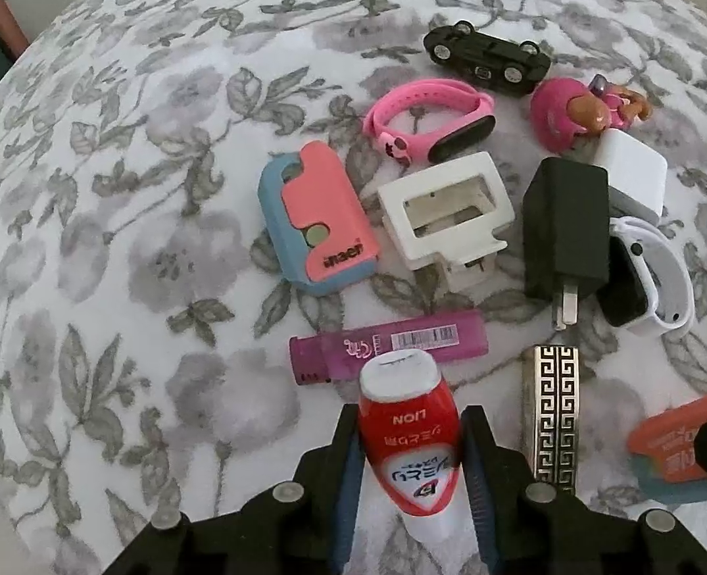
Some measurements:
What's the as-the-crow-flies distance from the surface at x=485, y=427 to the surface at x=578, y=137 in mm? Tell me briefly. Around 164 millimetres, point to point.
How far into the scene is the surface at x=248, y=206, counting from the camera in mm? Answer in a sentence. I'd say 205 millimetres.
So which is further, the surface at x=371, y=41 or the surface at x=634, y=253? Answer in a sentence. I think the surface at x=371, y=41.
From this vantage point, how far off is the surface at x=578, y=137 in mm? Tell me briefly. Around 179 millimetres.
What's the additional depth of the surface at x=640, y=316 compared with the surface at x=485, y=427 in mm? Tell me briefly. About 37 millimetres further away.
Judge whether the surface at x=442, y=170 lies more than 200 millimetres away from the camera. No.
